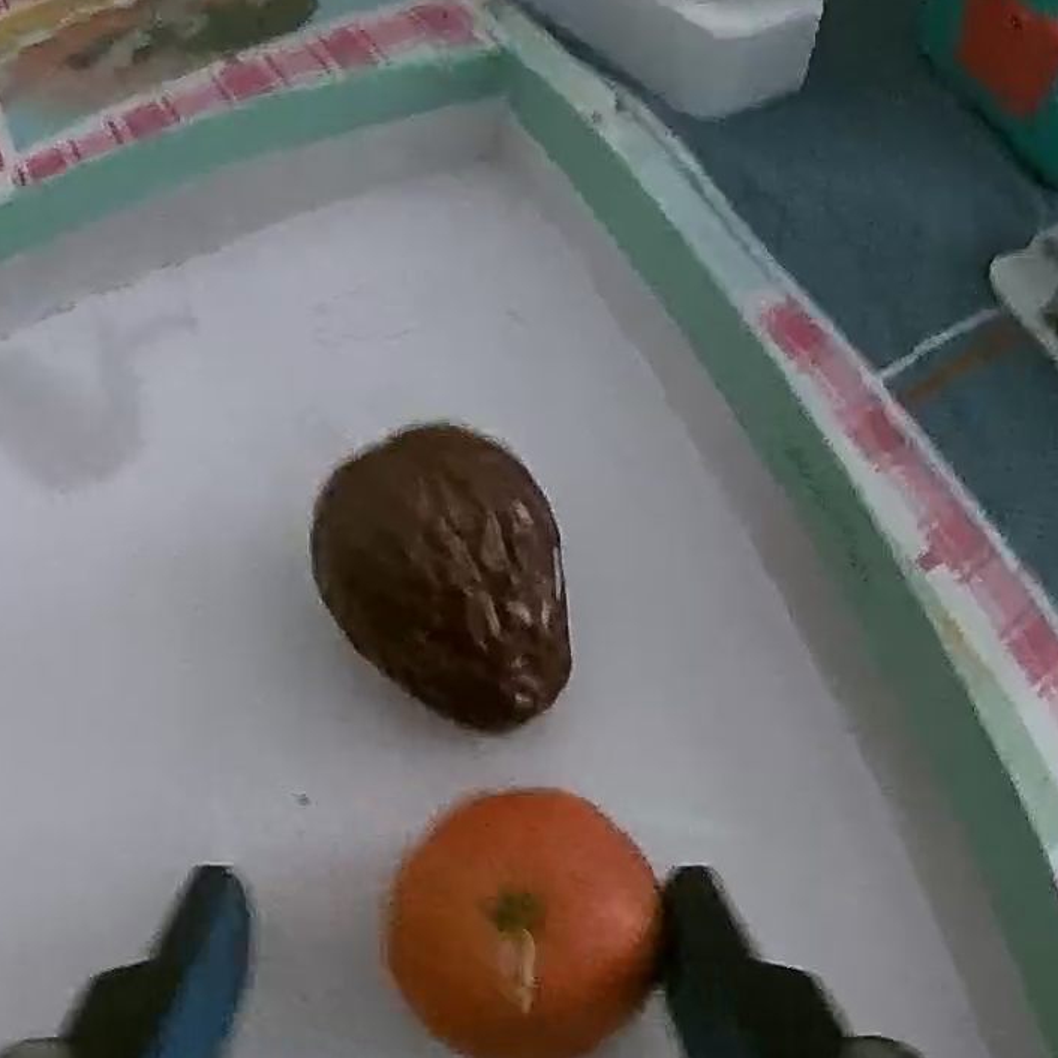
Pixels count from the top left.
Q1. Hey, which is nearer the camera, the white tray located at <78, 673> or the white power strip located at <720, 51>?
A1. white tray

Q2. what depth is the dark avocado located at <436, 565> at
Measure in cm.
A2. 12

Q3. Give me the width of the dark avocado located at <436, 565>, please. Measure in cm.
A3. 3

